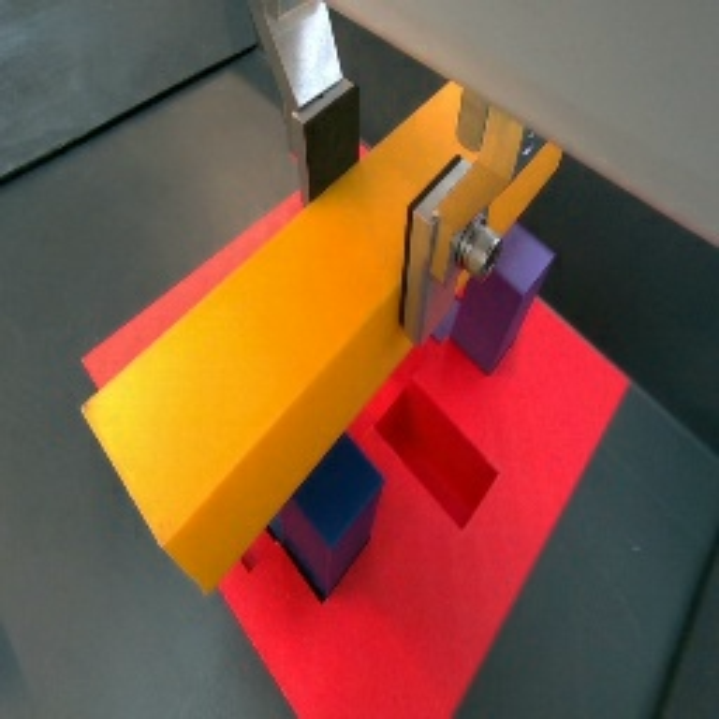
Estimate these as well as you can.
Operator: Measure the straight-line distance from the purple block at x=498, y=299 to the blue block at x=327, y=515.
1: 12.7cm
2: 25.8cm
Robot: 1
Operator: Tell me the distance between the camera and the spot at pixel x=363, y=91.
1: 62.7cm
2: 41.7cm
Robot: 2
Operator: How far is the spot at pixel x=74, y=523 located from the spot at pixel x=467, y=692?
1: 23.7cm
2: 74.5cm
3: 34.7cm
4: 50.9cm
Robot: 1
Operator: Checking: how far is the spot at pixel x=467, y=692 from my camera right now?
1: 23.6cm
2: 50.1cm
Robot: 1
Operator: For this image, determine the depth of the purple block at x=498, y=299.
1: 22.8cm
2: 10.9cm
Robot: 1
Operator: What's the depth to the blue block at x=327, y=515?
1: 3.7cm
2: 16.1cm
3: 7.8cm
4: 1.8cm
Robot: 2
